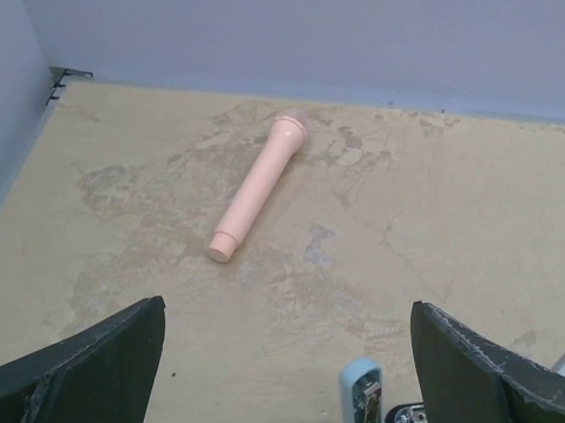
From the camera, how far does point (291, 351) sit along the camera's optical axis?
423 mm

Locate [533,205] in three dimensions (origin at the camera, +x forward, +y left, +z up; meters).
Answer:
(0.573, -0.325, 0.008)

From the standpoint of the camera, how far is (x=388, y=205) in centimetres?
55.4

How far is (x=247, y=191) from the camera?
20.18 inches

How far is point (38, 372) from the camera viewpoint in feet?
0.282

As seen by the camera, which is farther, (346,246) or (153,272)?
(346,246)

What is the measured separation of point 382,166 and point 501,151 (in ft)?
0.618

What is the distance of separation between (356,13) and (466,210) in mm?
299

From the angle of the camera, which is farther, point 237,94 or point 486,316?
point 237,94

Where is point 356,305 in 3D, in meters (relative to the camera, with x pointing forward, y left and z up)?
(0.461, -0.076, -0.096)

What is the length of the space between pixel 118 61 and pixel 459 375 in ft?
2.300

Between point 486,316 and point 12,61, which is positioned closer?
point 486,316

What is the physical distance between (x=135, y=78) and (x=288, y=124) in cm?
27.0

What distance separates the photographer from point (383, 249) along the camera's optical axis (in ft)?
1.673

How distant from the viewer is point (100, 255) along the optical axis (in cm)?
48.2

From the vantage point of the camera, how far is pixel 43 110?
0.663 metres

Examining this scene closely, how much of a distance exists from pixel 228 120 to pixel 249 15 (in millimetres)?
142

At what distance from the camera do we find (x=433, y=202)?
0.564 meters

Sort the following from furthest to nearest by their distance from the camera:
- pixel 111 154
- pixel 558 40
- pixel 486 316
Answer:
1. pixel 558 40
2. pixel 111 154
3. pixel 486 316

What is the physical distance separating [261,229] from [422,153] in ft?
0.853

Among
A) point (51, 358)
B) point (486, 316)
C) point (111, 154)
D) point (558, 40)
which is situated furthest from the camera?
point (558, 40)

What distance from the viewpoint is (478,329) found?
1.475ft

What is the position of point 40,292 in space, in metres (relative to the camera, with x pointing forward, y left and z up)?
(0.449, 0.231, -0.078)
